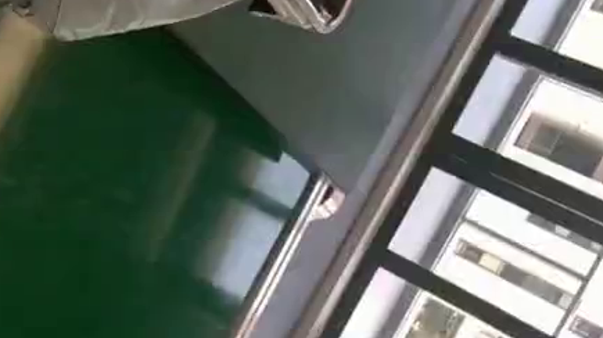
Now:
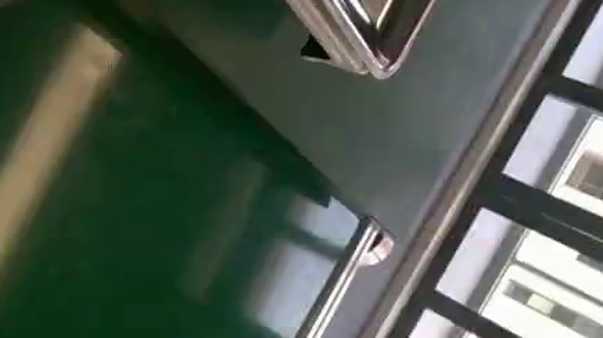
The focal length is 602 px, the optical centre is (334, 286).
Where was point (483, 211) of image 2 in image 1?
[433, 170]
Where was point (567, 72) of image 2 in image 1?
[515, 31]
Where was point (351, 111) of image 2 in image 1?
[298, 68]
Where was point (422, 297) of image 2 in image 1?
[375, 255]
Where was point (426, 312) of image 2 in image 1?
[379, 271]
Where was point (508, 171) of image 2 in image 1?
[457, 130]
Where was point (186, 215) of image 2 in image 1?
[136, 172]
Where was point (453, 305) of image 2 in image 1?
[407, 264]
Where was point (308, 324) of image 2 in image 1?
[259, 283]
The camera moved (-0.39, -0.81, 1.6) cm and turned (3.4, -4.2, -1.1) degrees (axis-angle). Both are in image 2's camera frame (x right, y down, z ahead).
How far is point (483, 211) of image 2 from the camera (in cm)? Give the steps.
Match in image 1: (433, 170)
Lens distortion: small
With the camera's turn undone = (433, 170) rotated by (-3.4, 4.2, 1.1) degrees = (480, 208)
Disparity in x = 480 − 483 = -3 px, too small to triangulate
Depth by eye ≈ 279.2 cm
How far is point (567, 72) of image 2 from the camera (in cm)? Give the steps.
Match in image 1: (515, 31)
Lens distortion: small
With the camera's turn undone = (515, 31) rotated by (-3.4, 4.2, 1.1) degrees = (564, 70)
Disparity in x = 564 − 567 = -3 px, too small to triangulate
Depth by eye ≈ 277.4 cm
